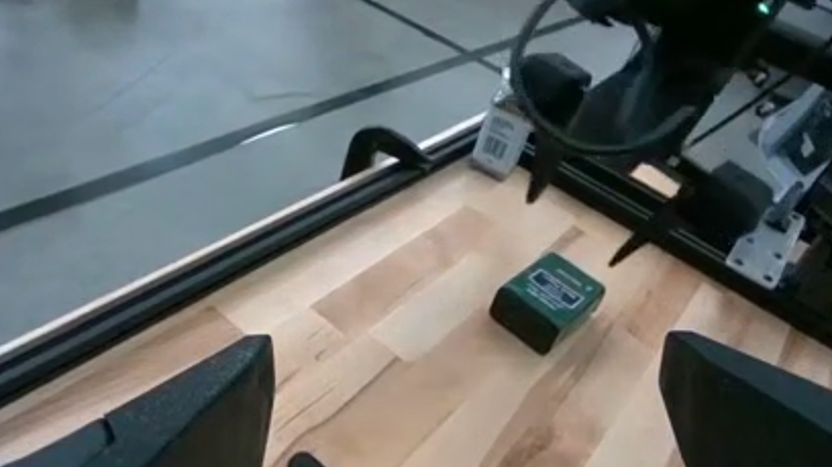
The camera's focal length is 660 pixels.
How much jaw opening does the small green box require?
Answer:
6.0 centimeters
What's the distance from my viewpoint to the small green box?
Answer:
51.3 centimeters
